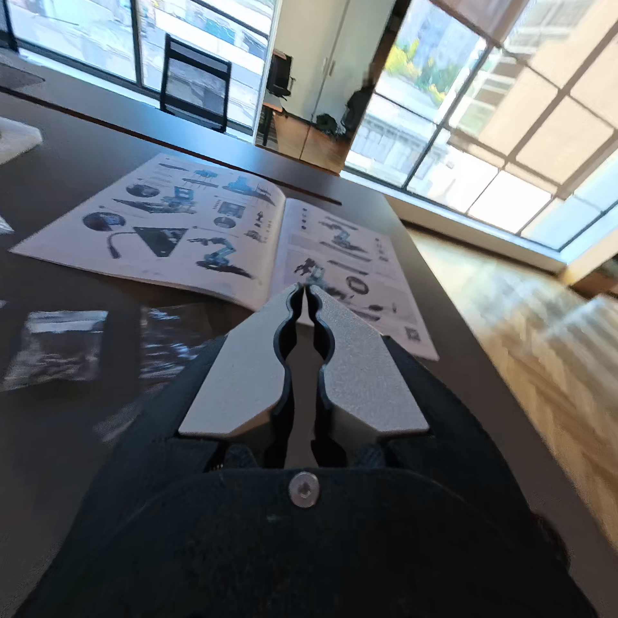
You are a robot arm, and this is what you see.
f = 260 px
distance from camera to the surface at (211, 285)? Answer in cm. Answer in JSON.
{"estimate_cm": 24.2}
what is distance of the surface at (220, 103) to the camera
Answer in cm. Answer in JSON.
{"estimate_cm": 195.2}
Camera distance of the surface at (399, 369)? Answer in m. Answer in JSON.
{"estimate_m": 0.082}
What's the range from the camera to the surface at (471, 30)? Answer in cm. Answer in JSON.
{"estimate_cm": 262.0}
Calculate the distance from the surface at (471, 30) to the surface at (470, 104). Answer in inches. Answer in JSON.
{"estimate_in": 26.8}
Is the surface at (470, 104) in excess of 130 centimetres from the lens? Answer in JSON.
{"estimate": true}
